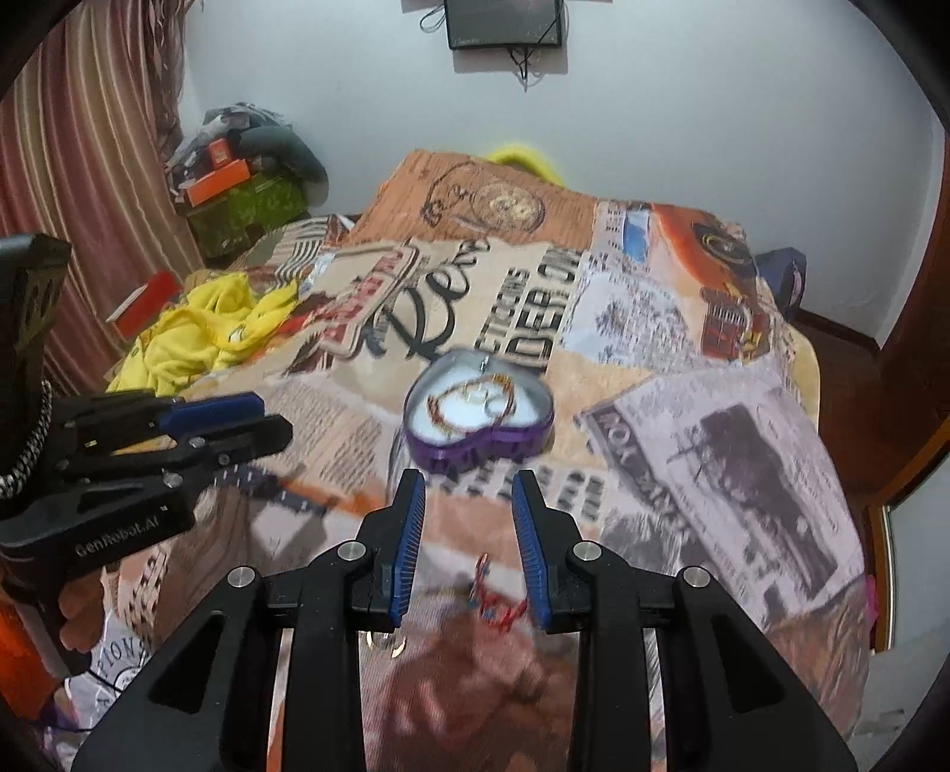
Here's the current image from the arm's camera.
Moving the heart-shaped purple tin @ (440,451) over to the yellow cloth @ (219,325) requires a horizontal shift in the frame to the left.
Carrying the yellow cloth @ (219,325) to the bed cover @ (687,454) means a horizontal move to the right in the frame.
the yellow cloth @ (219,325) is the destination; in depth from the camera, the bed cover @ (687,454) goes farther
